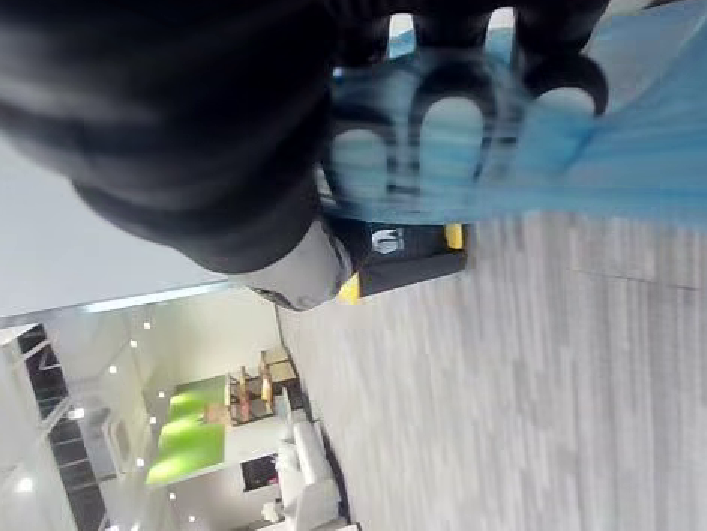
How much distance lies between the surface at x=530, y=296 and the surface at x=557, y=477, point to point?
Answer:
Roughly 47.9 centimetres
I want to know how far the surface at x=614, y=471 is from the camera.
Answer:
Roughly 95.4 centimetres
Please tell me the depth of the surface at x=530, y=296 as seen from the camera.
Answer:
Roughly 114.1 centimetres
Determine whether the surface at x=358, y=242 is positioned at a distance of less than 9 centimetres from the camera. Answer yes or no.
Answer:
No
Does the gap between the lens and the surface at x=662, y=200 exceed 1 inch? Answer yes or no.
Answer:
Yes
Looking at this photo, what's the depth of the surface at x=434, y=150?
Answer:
Roughly 9.8 centimetres
